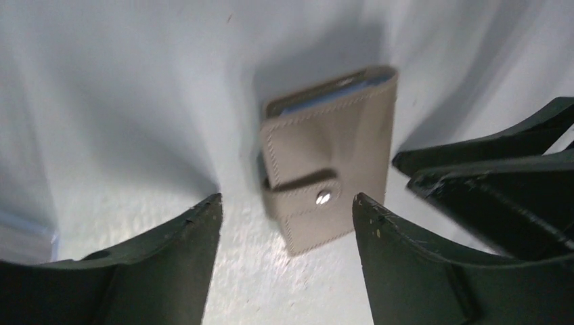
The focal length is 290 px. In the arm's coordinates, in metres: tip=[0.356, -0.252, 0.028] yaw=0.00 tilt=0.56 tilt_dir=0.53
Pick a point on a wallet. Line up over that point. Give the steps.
Wallet: pixel (325, 132)
Where the gripper would land: (286, 200)
Offset right in the picture ≈ 0.022 m
Offset up in the picture ≈ 0.034 m
Picture right, in the arm's axes = (cos(yaw), sin(yaw)) = (cos(0.00), sin(0.00)) = (1.000, 0.000)
Picture up, in the arm's axes = (-sin(yaw), cos(yaw)) = (0.000, 1.000)
Move = offset right × picture right + offset up × picture up = 0.022 × (1.000, 0.000) + 0.034 × (0.000, 1.000) = (0.022, 0.034) m
Goal = tip + move = (0.356, -0.252) + (0.022, 0.034) = (0.378, -0.218) m
Distance to move = √(0.022² + 0.034²) = 0.040 m
Lined up before moving (within 0.02 m)? 0.040 ≥ 0.02, so no
